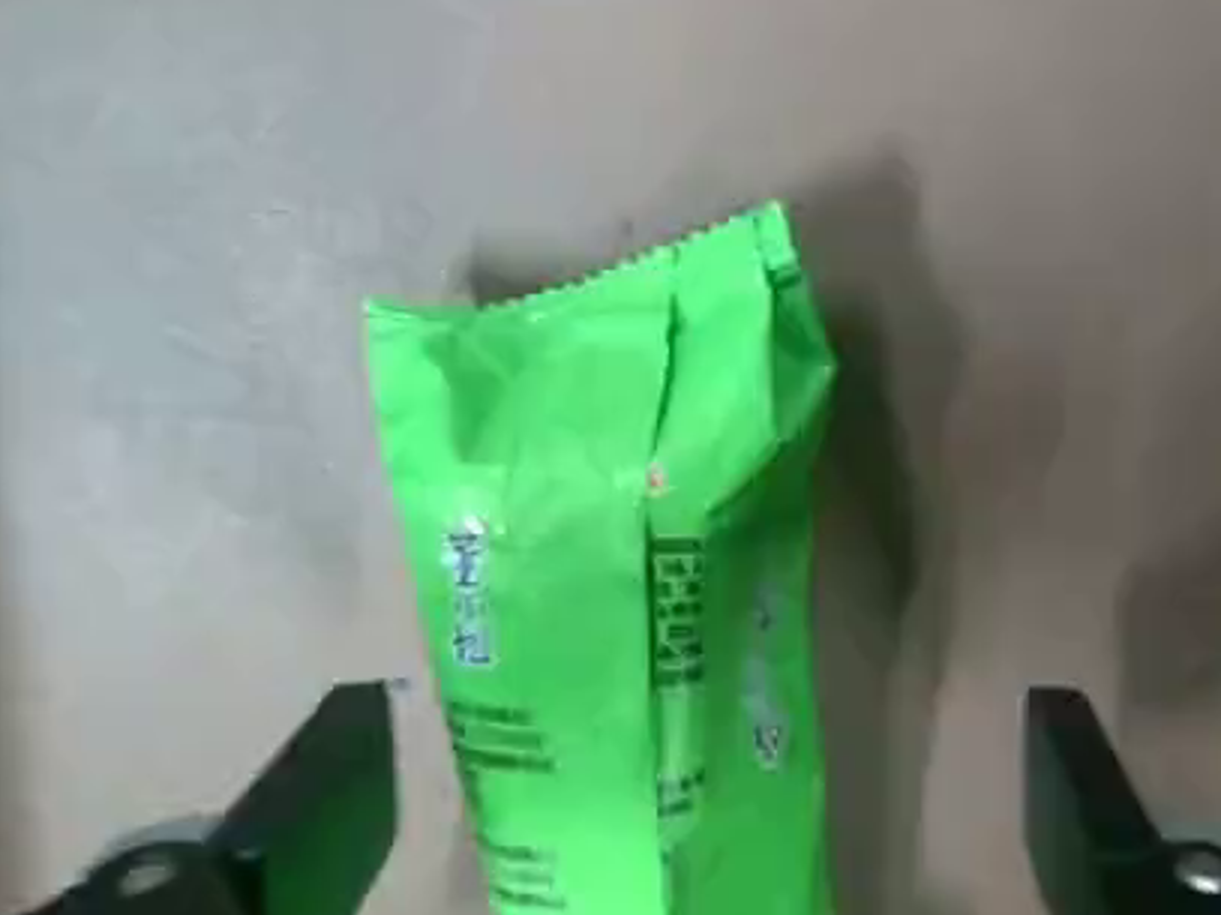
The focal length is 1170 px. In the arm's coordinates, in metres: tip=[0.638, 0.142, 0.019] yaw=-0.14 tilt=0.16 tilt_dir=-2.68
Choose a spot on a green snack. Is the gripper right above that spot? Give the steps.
Green snack: at (613, 565)
Spot straight below the gripper: (717, 705)
Error right in the image ≈ -0.006 m
Error up in the image ≈ 0.031 m
Image right, in the arm's axes = (cos(yaw), sin(yaw)) = (cos(-0.14), sin(-0.14)) = (0.990, -0.140)
Image up, in the arm's axes = (-sin(yaw), cos(yaw)) = (0.140, 0.990)
Move = error right × image right + error up × image up = -0.006 × (0.990, -0.140) + 0.031 × (0.140, 0.990) = (-0.002, 0.032) m
Target = tip + move = (0.638, 0.142) + (-0.002, 0.032) = (0.636, 0.174) m
Distance to move = √((-0.002)² + 0.032²) = 0.032 m
Lined up (within 0.02 m)? 0.032 ≥ 0.02, so no
